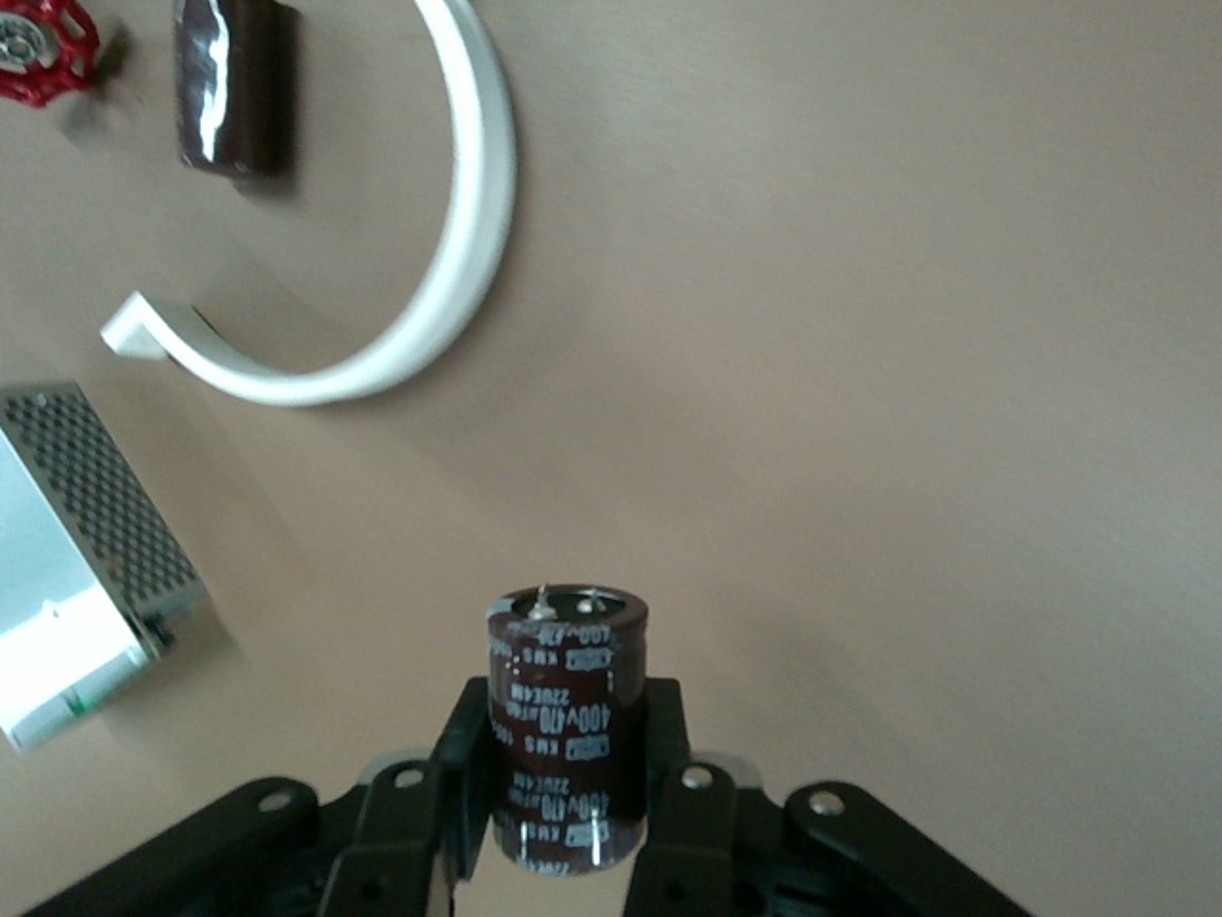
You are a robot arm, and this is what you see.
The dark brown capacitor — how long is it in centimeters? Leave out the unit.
5.0
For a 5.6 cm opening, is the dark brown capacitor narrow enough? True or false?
True.
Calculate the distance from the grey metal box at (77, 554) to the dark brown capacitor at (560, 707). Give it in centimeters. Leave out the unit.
25.2
